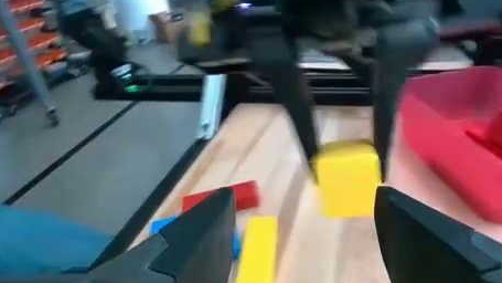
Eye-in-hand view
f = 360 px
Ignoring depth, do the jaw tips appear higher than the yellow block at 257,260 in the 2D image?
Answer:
Yes.
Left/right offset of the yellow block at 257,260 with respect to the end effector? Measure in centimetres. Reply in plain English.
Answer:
1.9 cm to the left to line up with the yellow block at 257,260.
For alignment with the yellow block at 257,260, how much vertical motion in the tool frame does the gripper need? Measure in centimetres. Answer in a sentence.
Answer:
Jog 12.7 cm down.
